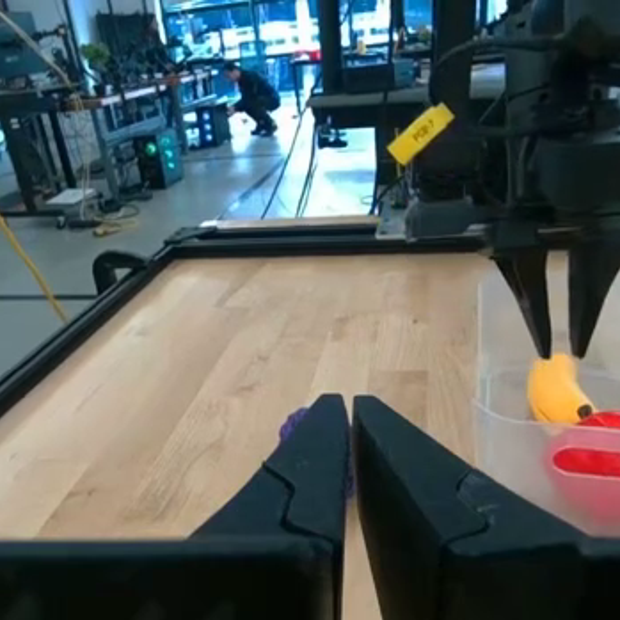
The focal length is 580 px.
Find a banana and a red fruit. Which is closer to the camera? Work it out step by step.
Banana: at (562, 405), depth: about 36.2 cm
Red fruit: at (608, 480), depth: about 27.5 cm
Compare the depths: 27.5 < 36.2
Closer: red fruit
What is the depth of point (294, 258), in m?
0.758
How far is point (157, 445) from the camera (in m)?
0.424
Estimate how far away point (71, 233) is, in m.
4.157
